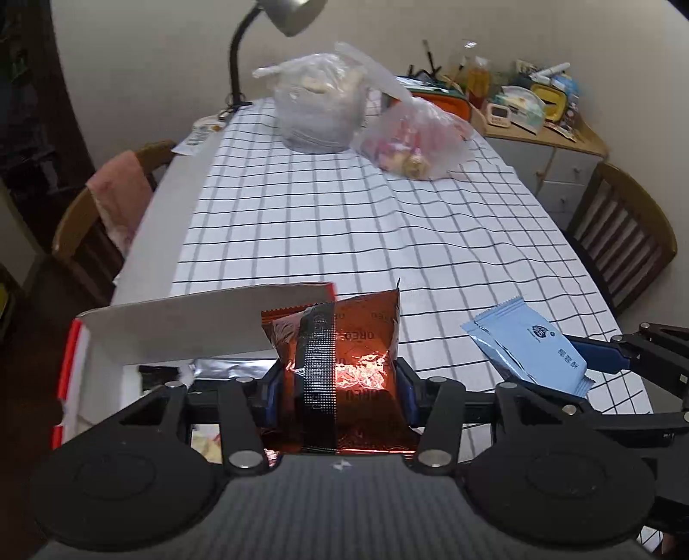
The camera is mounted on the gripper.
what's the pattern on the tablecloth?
It's white with a grid of thin dark lines.
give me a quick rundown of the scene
A black gripper is holding a shiny orange-brown packet above a table, next to an open box and a light-blue packet. Plastic bags and a desk lamp are at the far end of the table. There are wooden chairs on both sides and a cabinet with clutter on top at the back right.
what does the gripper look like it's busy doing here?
It appears to be moving a shiny snack packet into or out of an open box.
Find the depth of the spot at (328, 64). In inches, please.
22.0
Camera-to-cluttered cabinet @ (538, 112) range (inches)?
28.6
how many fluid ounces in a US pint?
16 fluid ounces
